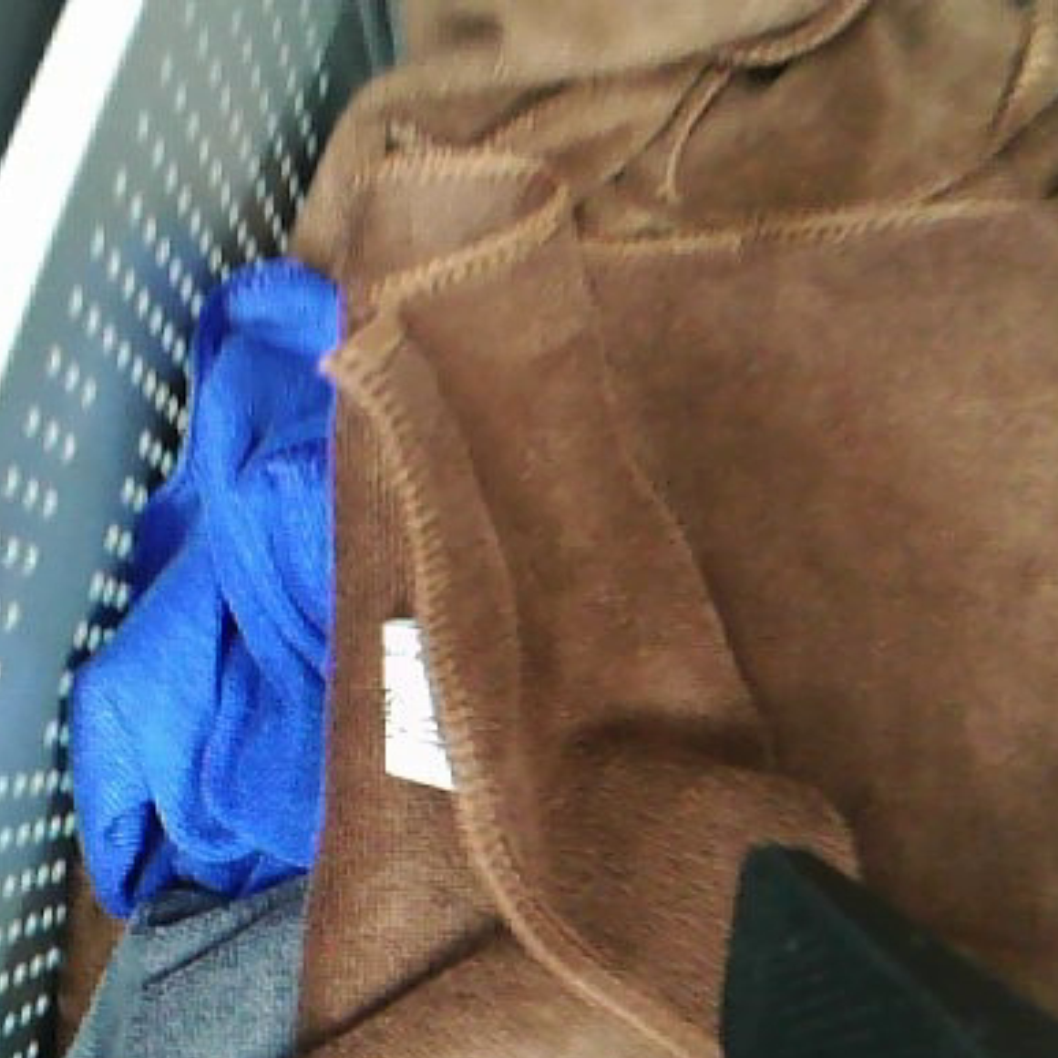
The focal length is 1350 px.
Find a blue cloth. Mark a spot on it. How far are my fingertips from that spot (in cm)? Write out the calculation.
Where the fingertips would meet: at (335, 951), depth: about 12.1 cm
Blue cloth: at (233, 627), depth: about 27.5 cm
Ahead = object depth - fingertip depth = 27.5 - 12.1 = 15.4 cm
Right of the fingertips: about -2.1 cm
Down from the fingertips: about -2.5 cm
Straight-line distance = sqrt(ahead^2 + right^2 + down^2) = sqrt(15.4^2 + (-2.1)^2 + (-2.5)^2) = 15.7 cm
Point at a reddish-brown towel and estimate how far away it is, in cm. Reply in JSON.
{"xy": [780, 548], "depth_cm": 25.8}
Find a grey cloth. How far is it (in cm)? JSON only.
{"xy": [168, 1026], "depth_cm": 25.6}
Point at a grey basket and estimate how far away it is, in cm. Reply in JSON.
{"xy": [56, 548], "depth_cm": 23.8}
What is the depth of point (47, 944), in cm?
29.2
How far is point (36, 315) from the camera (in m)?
0.20
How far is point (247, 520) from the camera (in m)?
0.26
